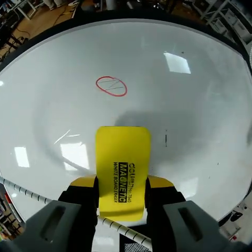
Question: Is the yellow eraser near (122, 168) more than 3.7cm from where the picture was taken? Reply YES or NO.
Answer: YES

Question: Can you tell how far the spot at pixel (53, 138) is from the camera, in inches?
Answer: 5.6in

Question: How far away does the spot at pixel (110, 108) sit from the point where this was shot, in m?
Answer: 0.146m

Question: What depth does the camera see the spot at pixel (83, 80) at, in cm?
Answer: 14.4cm

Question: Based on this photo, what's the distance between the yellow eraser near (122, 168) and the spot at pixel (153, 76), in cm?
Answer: 13.1cm

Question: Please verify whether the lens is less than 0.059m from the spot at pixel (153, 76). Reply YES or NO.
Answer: NO

